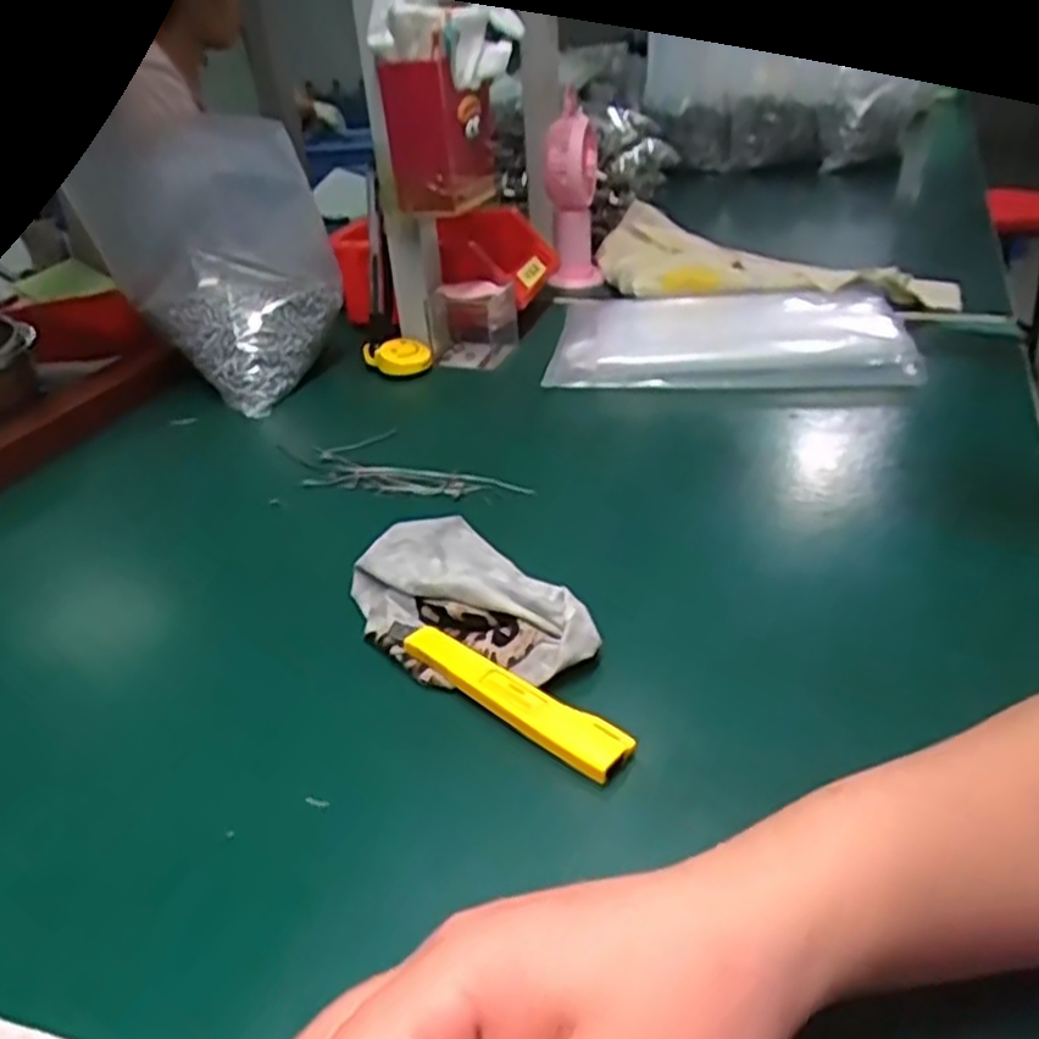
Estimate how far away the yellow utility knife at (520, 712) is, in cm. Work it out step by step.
Edge pixels: (412, 629), (621, 765)
True size across the line of sight: about 10.4 cm
Apparent size = sqrt((621 - 412)^2 + (765 - 629)^2) = 249 px
Focal length: about 860 px
Depth = focal length * true size / apparent size = 860 * 10.4 / 249 = 35.9 cm
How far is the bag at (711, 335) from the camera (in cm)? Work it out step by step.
Edge pixels: (546, 367), (922, 357)
True size across the line of sight: about 30.4 cm
Apparent size = sqrt((922 - 546)^2 + (367 - 357)^2) = 376 px
Depth = focal length * true size / apparent size = 860 * 30.4 / 376 = 69.5 cm
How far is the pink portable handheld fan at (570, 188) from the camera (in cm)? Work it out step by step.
Edge pixels: (569, 87), (578, 290)
True size across the line of sight: about 20.3 cm
Apparent size = sqrt((578 - 569)^2 + (290 - 87)^2) = 203 px
Depth = focal length * true size / apparent size = 860 * 20.3 / 203 = 86.0 cm
